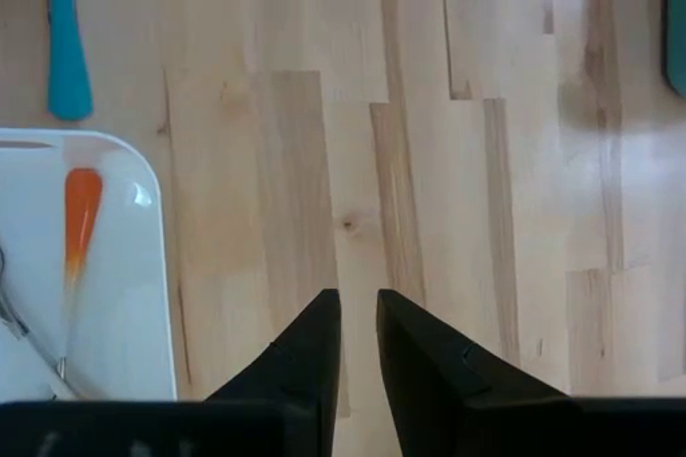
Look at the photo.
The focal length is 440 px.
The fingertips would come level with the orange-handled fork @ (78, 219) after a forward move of 11.9cm.
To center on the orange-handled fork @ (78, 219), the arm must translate left.
